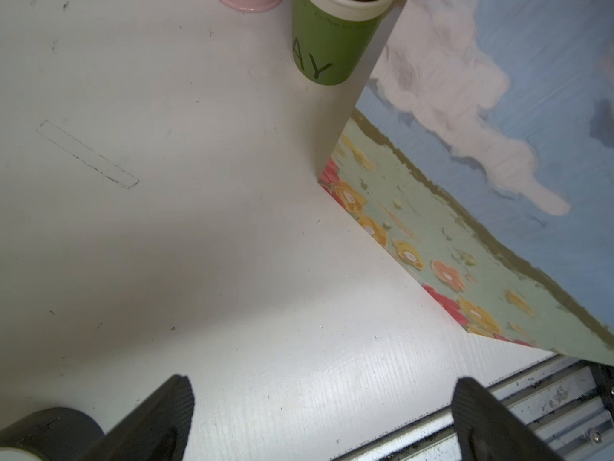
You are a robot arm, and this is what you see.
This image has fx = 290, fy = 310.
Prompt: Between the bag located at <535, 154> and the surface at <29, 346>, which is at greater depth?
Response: The surface at <29, 346>.

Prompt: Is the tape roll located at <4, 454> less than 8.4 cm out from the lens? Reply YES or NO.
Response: NO.

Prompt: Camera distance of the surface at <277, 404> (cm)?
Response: Approx. 24.4 cm.

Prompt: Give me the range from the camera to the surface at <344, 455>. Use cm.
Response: Approx. 24.4 cm.

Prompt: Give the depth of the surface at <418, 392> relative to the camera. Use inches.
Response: Approx. 10.3 in.

